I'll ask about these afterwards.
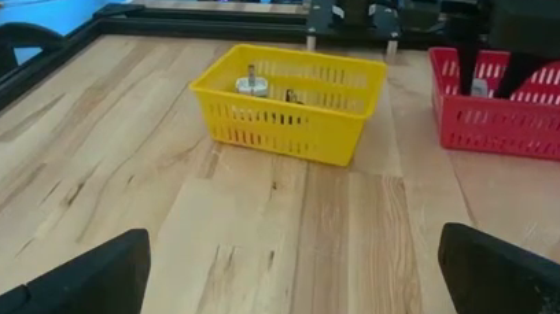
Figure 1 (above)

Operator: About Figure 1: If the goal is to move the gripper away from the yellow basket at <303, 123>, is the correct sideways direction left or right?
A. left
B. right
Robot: A
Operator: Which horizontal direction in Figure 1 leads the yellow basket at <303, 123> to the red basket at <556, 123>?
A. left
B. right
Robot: B
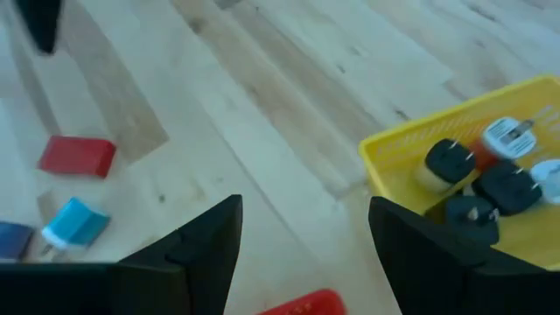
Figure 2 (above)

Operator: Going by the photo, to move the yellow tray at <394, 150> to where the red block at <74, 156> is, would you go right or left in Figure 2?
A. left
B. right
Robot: A
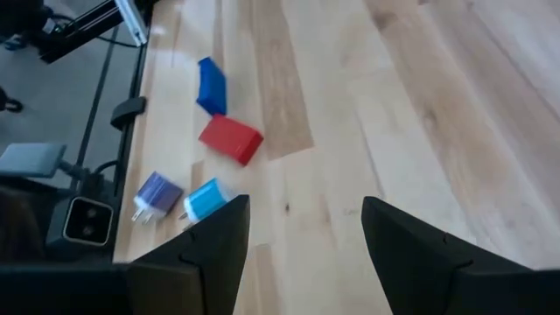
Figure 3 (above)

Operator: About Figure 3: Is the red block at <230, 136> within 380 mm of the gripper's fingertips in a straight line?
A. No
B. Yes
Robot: B
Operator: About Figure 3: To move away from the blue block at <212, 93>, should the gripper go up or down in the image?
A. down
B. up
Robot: A
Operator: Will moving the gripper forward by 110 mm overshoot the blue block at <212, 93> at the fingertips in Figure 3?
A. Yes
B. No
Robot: B
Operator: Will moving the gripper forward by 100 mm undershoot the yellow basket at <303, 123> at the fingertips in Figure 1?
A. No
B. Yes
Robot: B
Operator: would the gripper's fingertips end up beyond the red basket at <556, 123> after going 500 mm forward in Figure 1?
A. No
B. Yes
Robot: B
